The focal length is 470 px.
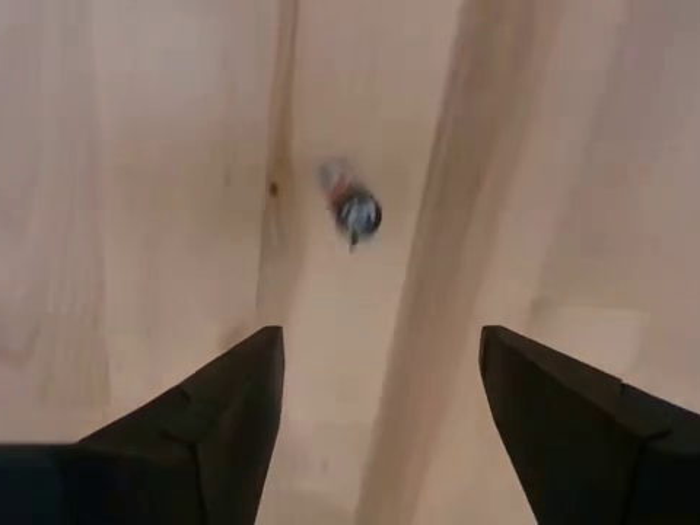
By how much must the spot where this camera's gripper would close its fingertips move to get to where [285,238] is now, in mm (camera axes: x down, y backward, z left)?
(-28, -36, 28)

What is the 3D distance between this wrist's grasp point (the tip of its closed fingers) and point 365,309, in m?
0.051

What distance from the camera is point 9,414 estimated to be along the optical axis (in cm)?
15.4

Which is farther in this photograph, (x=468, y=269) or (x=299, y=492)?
(x=299, y=492)

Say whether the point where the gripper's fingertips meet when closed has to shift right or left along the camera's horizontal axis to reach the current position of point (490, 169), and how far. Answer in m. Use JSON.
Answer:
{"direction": "right", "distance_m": 0.036}

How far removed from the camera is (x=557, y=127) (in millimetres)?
146

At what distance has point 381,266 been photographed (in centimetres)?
15.5

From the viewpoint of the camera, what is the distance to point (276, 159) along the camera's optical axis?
0.136 m

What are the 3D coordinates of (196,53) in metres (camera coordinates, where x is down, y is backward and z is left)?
(-0.054, -0.122, 0.040)

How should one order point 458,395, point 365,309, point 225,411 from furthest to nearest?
point 458,395
point 365,309
point 225,411

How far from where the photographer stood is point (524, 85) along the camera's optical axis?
13.9cm

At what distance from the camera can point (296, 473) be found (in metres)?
0.184

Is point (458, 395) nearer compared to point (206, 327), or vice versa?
point (206, 327)

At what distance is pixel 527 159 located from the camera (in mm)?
148

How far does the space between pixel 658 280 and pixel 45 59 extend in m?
0.208

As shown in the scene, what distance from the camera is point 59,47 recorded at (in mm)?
116

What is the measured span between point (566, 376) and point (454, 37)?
0.096 meters

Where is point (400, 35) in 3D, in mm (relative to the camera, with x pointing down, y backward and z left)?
(-61, -129, -14)

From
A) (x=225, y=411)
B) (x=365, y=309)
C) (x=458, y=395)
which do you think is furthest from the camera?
(x=458, y=395)

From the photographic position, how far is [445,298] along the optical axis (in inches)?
6.43

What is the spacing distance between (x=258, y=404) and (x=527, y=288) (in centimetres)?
11.1

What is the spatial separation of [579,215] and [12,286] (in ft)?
0.592

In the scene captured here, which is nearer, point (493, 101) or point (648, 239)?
point (493, 101)

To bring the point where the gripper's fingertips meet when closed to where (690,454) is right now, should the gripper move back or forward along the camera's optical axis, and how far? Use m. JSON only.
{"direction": "back", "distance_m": 0.055}

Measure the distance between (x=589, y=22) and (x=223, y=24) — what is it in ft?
0.334

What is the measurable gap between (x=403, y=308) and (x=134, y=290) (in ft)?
0.285

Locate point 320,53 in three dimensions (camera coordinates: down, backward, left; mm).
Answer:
(-56, -127, 8)
